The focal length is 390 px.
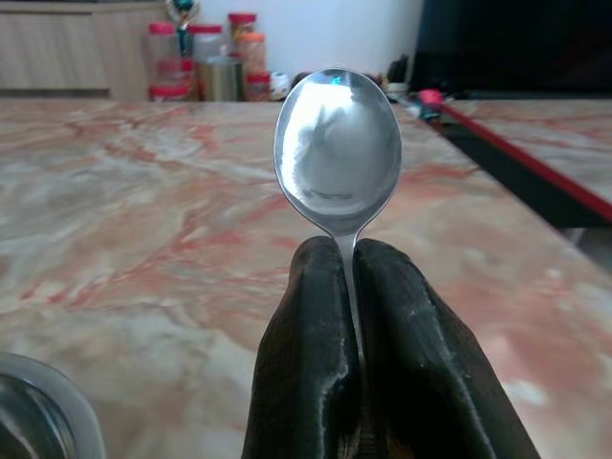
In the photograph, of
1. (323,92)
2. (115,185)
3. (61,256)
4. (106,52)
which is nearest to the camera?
(323,92)

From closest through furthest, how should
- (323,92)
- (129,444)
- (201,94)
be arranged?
(323,92) < (129,444) < (201,94)

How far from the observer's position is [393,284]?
0.072 m

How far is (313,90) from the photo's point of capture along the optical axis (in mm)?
126

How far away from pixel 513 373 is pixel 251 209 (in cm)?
26.2

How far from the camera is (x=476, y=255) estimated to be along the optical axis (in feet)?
1.064

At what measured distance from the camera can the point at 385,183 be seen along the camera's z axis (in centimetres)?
12.2

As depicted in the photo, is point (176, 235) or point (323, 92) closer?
point (323, 92)

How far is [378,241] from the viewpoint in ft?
0.313

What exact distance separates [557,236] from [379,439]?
363 millimetres

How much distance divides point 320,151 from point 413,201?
307 mm

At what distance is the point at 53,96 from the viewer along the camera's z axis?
874mm

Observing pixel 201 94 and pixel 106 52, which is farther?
pixel 201 94

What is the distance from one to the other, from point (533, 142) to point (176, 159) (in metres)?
0.530

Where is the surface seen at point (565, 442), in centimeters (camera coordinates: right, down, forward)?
(12.8, 10.6, 18.8)

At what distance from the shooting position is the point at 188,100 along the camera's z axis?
115.4 cm

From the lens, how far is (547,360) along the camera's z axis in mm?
231

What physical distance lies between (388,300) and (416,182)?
40.6 centimetres

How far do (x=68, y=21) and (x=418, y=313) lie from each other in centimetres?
100.6

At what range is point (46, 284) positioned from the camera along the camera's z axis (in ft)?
0.926

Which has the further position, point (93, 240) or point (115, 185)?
point (115, 185)

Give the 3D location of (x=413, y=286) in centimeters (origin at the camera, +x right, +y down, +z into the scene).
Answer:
(2.0, 1.1, 7.1)

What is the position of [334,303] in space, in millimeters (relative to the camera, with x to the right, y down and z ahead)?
(5, 13, 67)
